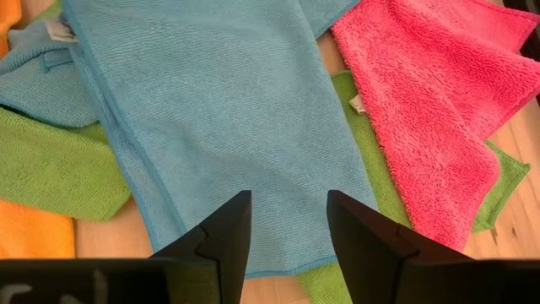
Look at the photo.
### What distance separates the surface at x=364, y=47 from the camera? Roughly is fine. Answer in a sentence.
Its depth is about 263 millimeters.

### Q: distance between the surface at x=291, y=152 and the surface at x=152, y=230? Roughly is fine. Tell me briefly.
Best guess: 138 millimeters.

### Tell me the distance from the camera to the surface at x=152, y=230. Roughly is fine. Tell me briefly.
Somewhere near 236 millimeters.

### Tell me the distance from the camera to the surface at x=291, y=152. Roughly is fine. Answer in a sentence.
I'd say 226 millimeters.

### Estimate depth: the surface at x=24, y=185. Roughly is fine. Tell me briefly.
About 229 millimeters from the camera.

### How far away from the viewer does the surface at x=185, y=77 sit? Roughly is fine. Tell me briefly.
Around 218 millimeters.

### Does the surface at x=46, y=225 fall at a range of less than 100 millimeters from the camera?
Nope

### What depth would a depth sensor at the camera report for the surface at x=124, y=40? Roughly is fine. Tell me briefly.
About 211 millimeters.

